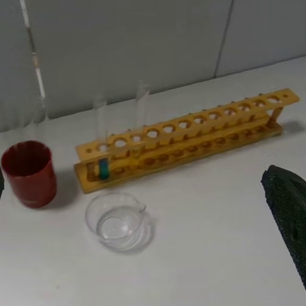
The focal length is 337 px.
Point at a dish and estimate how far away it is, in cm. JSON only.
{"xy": [118, 220], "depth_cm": 54.4}
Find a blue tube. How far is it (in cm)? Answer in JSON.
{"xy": [103, 167], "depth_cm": 57.5}
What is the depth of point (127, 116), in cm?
69.6
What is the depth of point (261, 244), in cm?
50.6
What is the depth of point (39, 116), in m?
0.715
